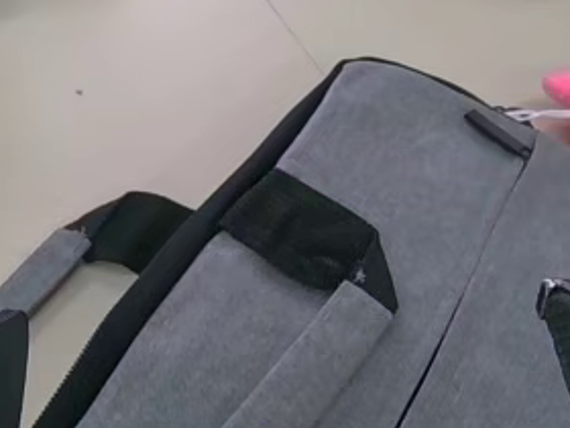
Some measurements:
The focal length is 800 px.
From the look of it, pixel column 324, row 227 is 27.7 cm from the camera.
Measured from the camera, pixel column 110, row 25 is 38.5 cm away.
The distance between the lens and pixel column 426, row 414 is 23.9 cm.
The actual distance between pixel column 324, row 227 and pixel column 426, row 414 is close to 7.3 cm.
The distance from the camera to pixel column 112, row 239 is 30.3 cm.
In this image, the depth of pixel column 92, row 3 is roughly 39.2 cm.
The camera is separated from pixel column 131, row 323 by 24.0 cm.
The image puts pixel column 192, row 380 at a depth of 23.1 cm.
